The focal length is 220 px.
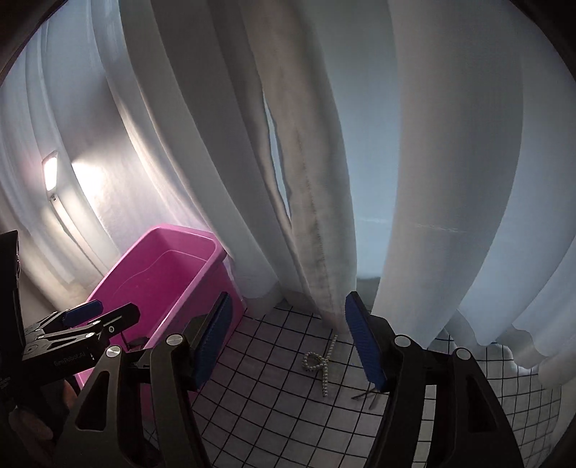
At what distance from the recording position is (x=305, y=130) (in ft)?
0.47

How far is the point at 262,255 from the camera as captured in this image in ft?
1.10

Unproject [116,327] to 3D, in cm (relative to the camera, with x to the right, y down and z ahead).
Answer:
(-21.5, 10.3, 20.0)

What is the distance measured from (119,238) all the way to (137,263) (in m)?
0.11

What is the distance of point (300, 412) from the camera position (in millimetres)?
292

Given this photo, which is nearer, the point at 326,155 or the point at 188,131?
the point at 326,155

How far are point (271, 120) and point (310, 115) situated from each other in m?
0.06

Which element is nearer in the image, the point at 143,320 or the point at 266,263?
the point at 266,263

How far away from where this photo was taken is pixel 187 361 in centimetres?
6.6

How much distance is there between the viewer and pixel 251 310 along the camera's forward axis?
401mm

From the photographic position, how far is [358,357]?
1.131 ft

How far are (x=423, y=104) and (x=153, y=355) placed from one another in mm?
178

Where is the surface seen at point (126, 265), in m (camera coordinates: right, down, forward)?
(-0.346, 0.044, 0.379)

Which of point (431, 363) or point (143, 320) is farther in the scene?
point (143, 320)

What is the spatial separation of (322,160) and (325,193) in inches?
1.13

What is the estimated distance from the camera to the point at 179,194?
29.0 cm

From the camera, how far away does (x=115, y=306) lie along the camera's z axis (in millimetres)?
355

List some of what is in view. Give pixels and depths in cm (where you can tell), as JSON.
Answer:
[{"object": "pearl strand", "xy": [320, 360]}, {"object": "thin metal clip", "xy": [372, 403], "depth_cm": 27.8}, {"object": "lit lamp", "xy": [51, 176]}]
